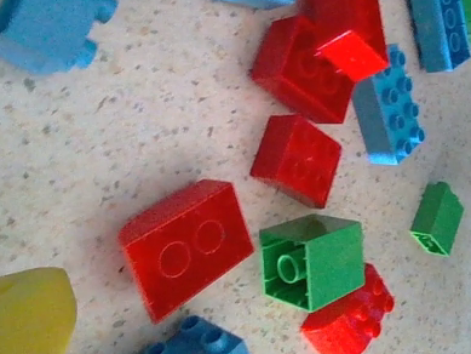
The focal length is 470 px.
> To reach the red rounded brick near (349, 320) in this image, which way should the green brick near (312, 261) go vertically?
down
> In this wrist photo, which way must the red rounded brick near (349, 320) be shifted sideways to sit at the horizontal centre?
left
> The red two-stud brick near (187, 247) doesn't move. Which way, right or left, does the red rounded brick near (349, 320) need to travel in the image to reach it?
left
